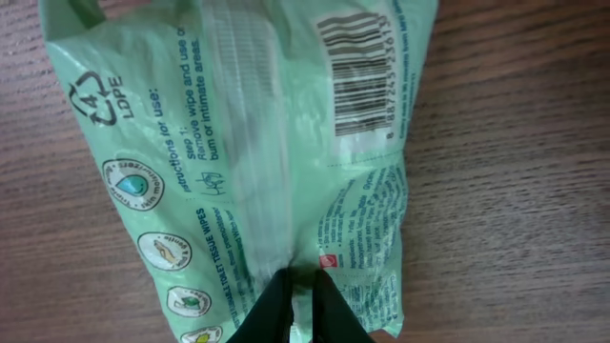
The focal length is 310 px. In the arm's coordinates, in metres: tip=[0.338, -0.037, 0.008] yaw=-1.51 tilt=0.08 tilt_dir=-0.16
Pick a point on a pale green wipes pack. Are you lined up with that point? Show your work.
Pale green wipes pack: at (238, 143)
Going straight down, the gripper lands at: (301, 283)
Error right in the image ≈ -0.014 m
Error up in the image ≈ 0.047 m
Image right, in the arm's axes = (cos(yaw), sin(yaw)) = (cos(-1.51), sin(-1.51)) = (0.061, -0.998)
Image up, in the arm's axes = (-sin(yaw), cos(yaw)) = (0.998, 0.061)
Move = error right × image right + error up × image up = -0.014 × (0.061, -0.998) + 0.047 × (0.998, 0.061) = (0.046, 0.017) m
Goal = tip + move = (0.338, -0.037) + (0.046, 0.017) = (0.384, -0.020) m
Distance to move = √(0.046² + 0.017²) = 0.049 m
Lined up (within 0.02 m)? 0.049 ≥ 0.02, so no
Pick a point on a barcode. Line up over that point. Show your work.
Barcode: at (362, 70)
Going straight down, the gripper lands at: (301, 283)
Error right in the image ≈ 0.013 m
Error up in the image ≈ 0.062 m
Image right, in the arm's axes = (cos(yaw), sin(yaw)) = (cos(-1.51), sin(-1.51)) = (0.061, -0.998)
Image up, in the arm's axes = (-sin(yaw), cos(yaw)) = (0.998, 0.061)
Move = error right × image right + error up × image up = 0.013 × (0.061, -0.998) + 0.062 × (0.998, 0.061) = (0.063, -0.009) m
Goal = tip + move = (0.338, -0.037) + (0.063, -0.009) = (0.401, -0.046) m
Distance to move = √(0.063² + (-0.009)²) = 0.064 m
Already lined up (within 0.02 m)? 0.064 ≥ 0.02, so no
